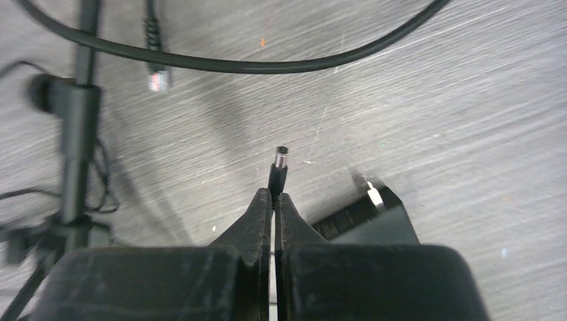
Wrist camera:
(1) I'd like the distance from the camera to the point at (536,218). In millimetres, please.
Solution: It's 247 millimetres away.
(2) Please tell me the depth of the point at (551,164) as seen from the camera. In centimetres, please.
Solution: It's about 23.2 centimetres away.
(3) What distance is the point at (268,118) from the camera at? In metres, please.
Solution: Approximately 0.214 metres.
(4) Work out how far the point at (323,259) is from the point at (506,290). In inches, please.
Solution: Close to 13.0 inches.
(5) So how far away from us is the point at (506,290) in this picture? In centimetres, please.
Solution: Estimated at 26.9 centimetres.
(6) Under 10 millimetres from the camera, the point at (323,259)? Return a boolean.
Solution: False
